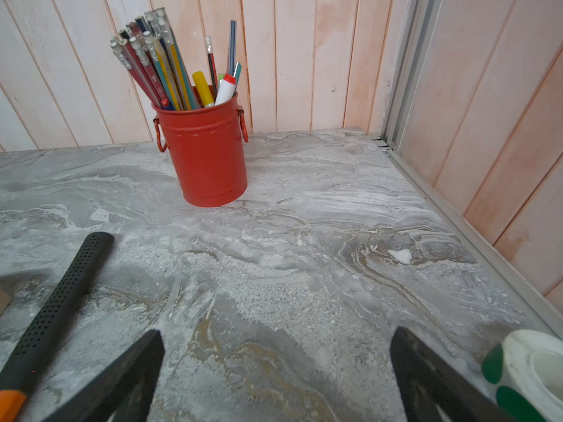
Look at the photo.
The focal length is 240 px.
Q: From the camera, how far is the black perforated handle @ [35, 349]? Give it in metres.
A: 0.174 m from the camera.
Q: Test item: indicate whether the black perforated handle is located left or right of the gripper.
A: Left, as far as I can tell.
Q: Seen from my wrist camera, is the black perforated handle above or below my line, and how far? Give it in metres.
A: 0.077 m down in the wrist view.
